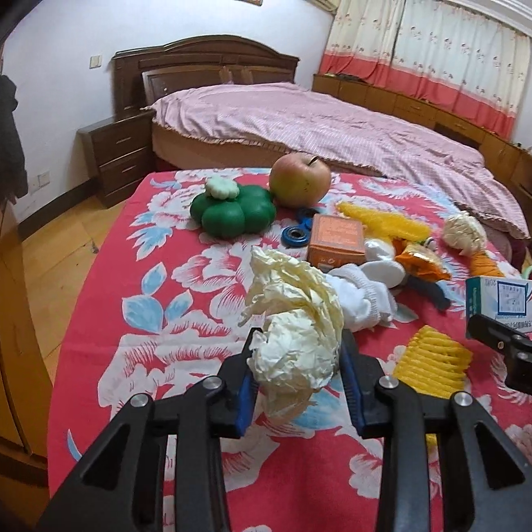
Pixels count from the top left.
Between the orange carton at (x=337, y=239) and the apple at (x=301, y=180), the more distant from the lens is the apple.
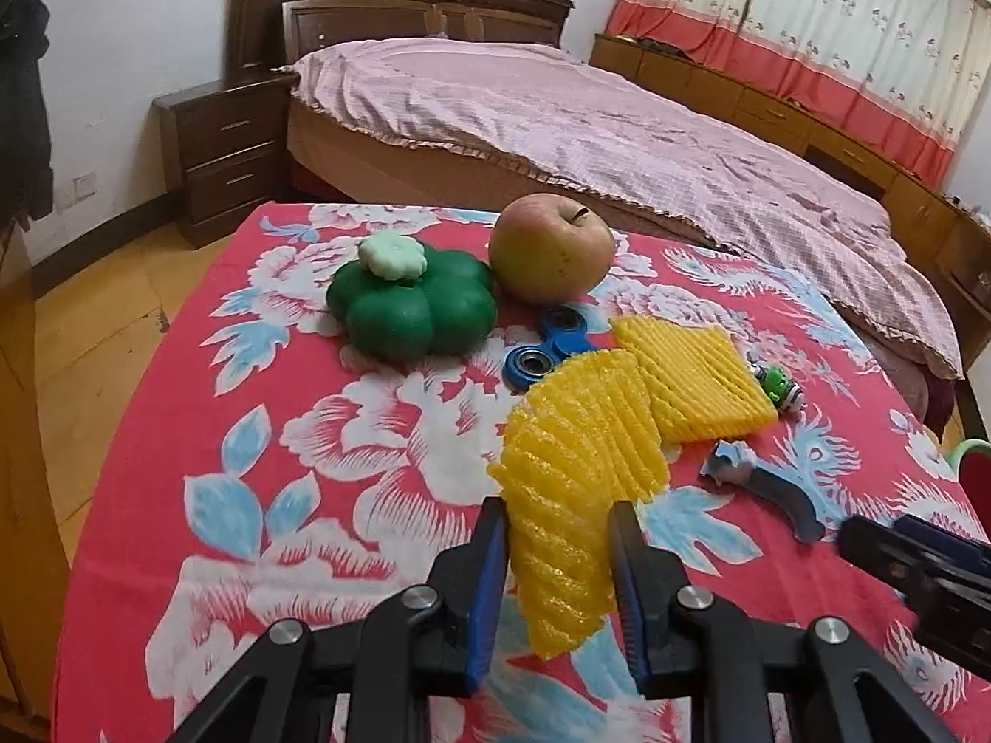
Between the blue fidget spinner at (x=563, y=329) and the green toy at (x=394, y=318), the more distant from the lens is the blue fidget spinner.
